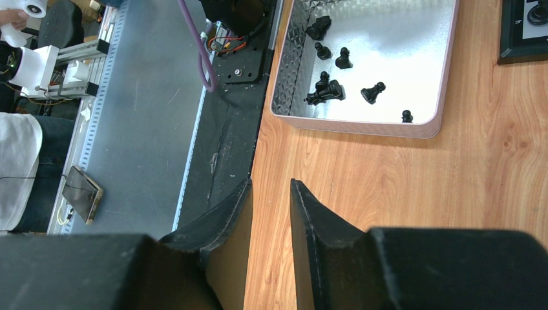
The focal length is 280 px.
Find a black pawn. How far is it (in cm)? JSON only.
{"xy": [369, 93], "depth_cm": 30.5}
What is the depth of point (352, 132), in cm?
30.5
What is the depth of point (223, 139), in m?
0.418
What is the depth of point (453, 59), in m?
0.273
